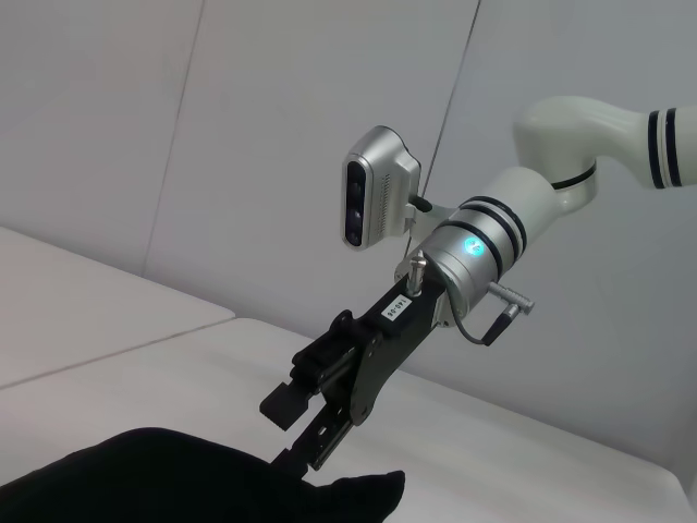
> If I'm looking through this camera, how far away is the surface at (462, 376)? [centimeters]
84 cm
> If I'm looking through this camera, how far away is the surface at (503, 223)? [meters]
0.47 m
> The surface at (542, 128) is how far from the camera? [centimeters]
51 cm
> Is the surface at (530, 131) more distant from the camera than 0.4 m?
Yep
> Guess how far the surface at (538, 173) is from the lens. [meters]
0.53 m
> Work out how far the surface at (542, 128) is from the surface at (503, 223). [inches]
4 in
